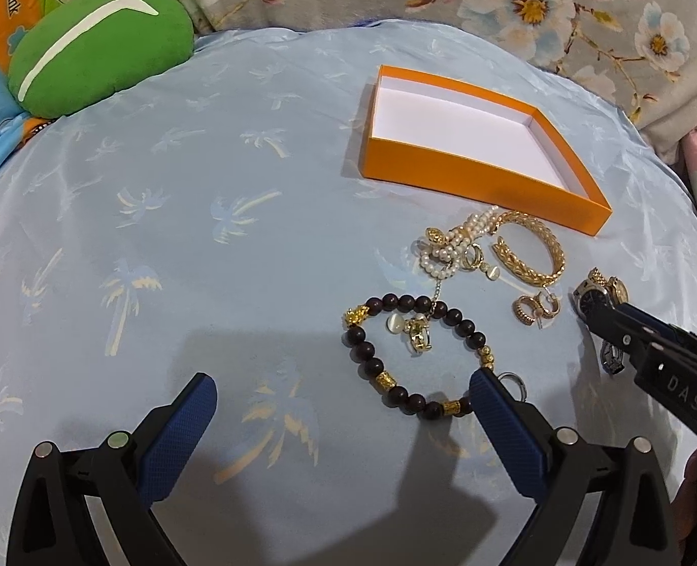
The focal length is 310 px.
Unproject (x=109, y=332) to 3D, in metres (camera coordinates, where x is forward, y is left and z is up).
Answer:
(0.121, 0.119, -0.025)

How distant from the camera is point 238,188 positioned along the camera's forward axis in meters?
0.190

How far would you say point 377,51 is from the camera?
1.229ft

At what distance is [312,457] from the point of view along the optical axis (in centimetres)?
10.6

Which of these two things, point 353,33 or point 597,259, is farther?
point 353,33

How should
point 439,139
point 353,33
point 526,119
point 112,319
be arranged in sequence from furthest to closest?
point 353,33 → point 526,119 → point 439,139 → point 112,319

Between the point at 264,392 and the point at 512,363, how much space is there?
117mm

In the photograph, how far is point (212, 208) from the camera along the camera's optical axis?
17.7cm

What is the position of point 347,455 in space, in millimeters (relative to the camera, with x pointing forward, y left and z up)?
(108, 0, -67)

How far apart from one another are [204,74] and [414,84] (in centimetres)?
27.5

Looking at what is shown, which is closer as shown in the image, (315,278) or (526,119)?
(315,278)

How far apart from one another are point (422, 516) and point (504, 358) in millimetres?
84

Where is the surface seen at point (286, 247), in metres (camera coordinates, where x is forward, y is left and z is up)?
(0.163, 0.033, 0.019)

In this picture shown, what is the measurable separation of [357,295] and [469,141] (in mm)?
213

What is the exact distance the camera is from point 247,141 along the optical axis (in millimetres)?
224

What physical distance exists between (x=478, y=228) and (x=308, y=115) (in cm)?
18.8

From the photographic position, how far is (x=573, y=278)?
17.5 cm

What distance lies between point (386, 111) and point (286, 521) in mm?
326

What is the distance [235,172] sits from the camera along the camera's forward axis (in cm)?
20.0

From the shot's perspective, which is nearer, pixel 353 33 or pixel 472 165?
pixel 472 165

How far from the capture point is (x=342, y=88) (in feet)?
0.996

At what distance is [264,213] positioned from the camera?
0.177 metres

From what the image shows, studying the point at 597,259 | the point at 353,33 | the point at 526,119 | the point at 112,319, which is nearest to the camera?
the point at 112,319
